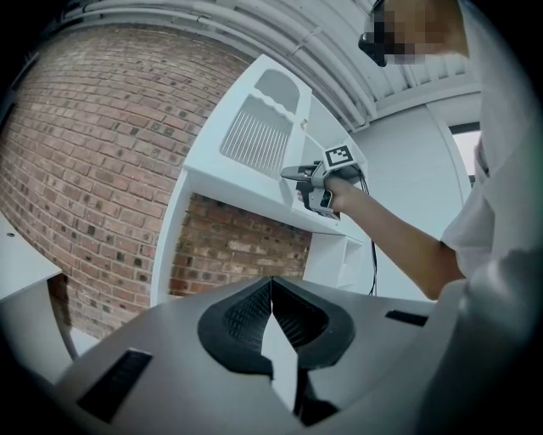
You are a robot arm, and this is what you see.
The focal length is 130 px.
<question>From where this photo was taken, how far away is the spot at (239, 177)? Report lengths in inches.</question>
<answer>11 in, roughly.</answer>
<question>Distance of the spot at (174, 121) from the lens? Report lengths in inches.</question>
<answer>About 17 in.</answer>
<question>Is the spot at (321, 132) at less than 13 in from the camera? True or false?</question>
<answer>false</answer>
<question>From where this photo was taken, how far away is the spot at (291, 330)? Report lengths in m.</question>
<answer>It's roughly 0.08 m from the lens.</answer>
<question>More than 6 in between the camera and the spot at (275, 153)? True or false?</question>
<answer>true</answer>
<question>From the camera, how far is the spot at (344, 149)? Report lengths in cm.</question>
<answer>It's roughly 24 cm from the lens.</answer>
